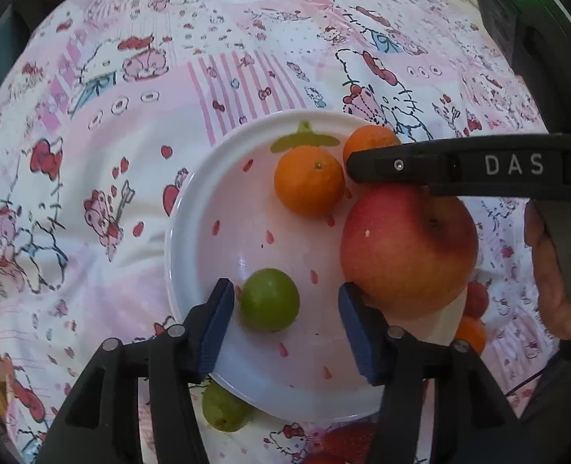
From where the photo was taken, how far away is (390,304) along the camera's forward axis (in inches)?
4.09

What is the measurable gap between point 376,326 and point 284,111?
0.141 m

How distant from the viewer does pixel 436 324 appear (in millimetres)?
130

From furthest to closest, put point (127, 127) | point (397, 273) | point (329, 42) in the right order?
point (329, 42)
point (127, 127)
point (397, 273)

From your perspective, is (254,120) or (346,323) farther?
(254,120)

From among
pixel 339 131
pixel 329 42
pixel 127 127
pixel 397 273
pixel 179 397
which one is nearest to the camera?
pixel 179 397

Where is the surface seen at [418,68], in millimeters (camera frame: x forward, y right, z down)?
(203, 164, -200)

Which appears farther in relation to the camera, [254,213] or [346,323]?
[254,213]

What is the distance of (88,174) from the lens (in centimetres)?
11.7

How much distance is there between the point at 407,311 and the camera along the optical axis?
0.102m

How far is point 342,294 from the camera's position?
0.358 feet

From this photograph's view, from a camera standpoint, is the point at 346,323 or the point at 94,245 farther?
the point at 94,245

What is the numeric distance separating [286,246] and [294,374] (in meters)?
0.079

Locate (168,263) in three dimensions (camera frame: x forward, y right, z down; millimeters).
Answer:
(108, -59, 16)

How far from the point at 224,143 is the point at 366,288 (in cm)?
11.4

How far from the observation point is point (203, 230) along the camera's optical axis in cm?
12.7

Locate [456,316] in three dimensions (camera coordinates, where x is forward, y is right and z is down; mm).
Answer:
(126, 120, 61)

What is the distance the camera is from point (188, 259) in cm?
11.5

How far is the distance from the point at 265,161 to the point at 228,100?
0.055 m

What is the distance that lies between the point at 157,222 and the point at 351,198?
125mm

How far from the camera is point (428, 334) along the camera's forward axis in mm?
129

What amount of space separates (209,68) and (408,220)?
17.6cm

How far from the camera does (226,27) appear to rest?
0.569ft
